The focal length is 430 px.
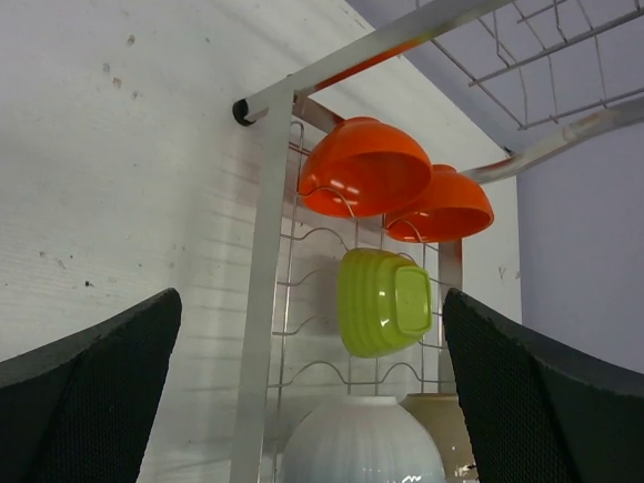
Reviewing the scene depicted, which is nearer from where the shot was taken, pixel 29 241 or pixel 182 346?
pixel 29 241

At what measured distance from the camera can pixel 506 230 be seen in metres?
0.830

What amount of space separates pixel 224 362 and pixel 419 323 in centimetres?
17.0

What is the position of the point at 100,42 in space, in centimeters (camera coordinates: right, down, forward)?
(-15.5, -13.9, 30.5)

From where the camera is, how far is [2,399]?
6.6 cm

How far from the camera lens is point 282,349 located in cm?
39.0

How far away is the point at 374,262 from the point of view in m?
0.377

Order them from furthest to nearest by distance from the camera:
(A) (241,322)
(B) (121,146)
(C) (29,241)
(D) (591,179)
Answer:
(D) (591,179)
(A) (241,322)
(B) (121,146)
(C) (29,241)

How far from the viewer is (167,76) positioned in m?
0.340

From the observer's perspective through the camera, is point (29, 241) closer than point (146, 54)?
Yes

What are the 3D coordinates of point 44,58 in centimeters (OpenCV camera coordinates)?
(-17.7, -11.7, 27.8)

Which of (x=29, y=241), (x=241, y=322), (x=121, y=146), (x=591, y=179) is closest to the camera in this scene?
(x=29, y=241)

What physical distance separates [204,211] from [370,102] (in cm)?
28.6

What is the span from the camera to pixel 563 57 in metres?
0.615

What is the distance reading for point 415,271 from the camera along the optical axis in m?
0.391

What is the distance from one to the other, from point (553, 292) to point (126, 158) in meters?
0.823

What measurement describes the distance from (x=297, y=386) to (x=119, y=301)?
18.1cm

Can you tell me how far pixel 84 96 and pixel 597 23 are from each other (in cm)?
60.4

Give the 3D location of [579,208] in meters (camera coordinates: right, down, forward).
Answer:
(0.512, -0.066, 0.847)

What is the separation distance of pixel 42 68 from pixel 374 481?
32.9 centimetres

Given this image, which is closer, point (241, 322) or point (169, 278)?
point (169, 278)

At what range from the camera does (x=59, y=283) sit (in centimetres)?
26.9

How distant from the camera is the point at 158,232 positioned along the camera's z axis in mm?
320
